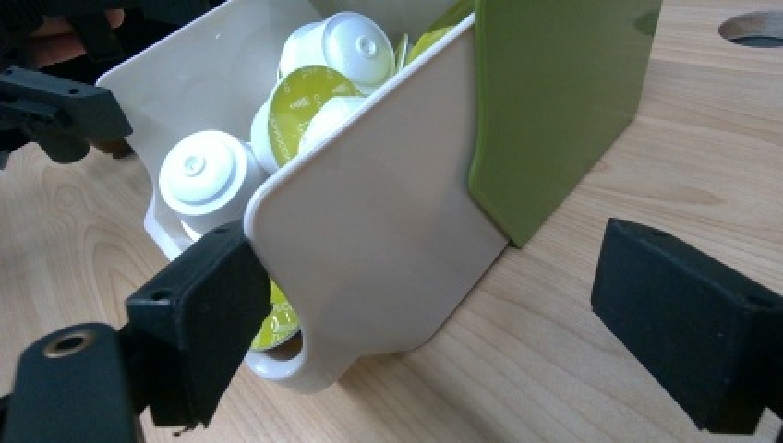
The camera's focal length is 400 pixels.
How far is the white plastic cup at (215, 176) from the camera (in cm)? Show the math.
Real size ≈ 3.6 cm
Edges: (170, 206), (252, 153)
Size in the image = √((252 − 170)² + (206 − 153)²) = 98 px
Distance from the camera = focal length × real size ÷ size in the image = 400 × 3.6 ÷ 98 = 14.7 cm
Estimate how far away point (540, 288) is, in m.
0.175
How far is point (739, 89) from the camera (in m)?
0.226
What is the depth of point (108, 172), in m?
0.350
